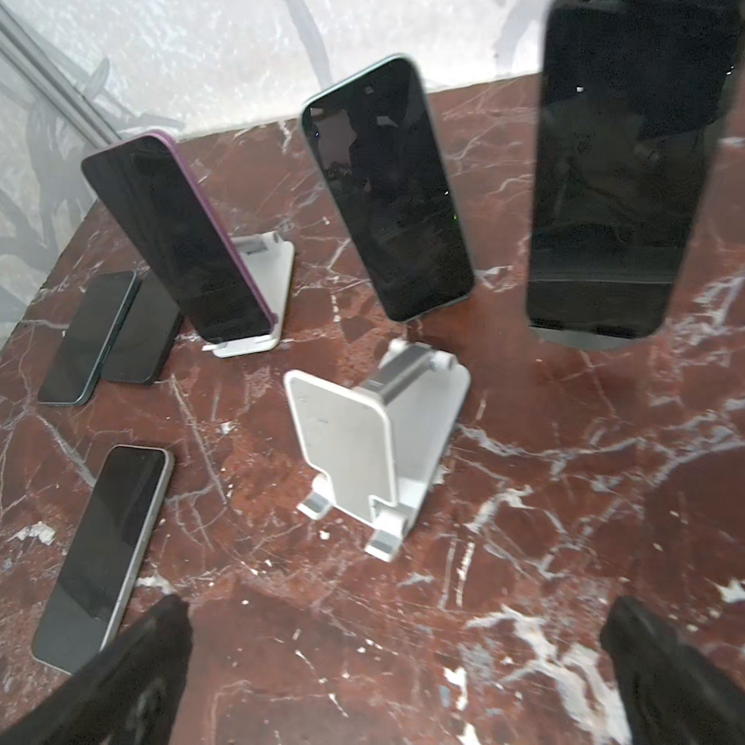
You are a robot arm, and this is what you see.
alignment offset from the gripper's centerline to the tall phone located at (368, 125) = Left by 1.0 cm, up by 9.9 cm.
jaw tip to the white stand located at (372, 433) distance = 11.1 cm.
remaining fingertip advance to the tall phone located at (368, 125) = 20.6 cm.
